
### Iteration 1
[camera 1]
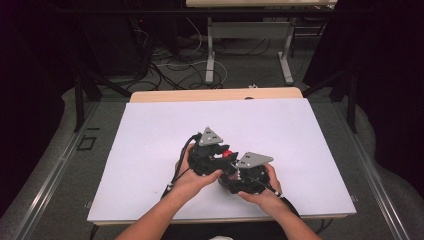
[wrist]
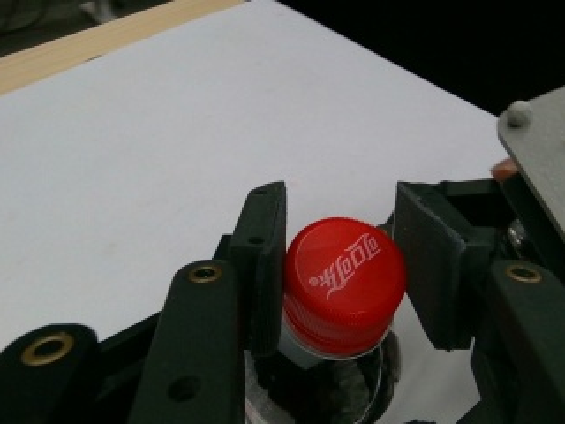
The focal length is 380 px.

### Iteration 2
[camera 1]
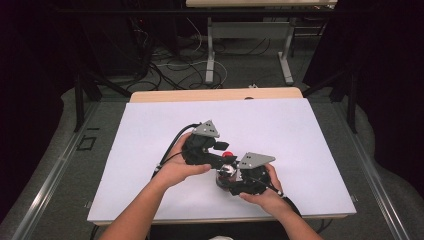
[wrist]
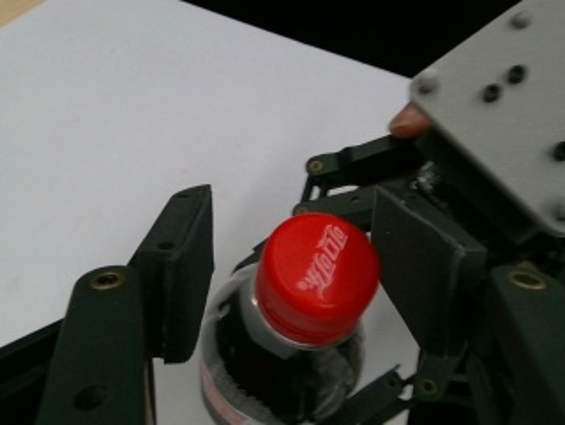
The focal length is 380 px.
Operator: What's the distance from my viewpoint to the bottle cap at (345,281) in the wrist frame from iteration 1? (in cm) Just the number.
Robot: 8.9
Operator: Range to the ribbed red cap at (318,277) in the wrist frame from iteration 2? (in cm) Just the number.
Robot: 10.2
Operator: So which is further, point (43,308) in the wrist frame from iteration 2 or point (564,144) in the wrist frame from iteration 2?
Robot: point (43,308) in the wrist frame from iteration 2
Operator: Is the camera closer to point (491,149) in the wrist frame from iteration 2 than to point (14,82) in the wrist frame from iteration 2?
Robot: yep
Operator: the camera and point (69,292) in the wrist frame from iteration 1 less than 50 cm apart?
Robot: yep
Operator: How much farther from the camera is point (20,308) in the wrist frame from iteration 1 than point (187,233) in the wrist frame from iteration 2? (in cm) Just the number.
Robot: 17.8
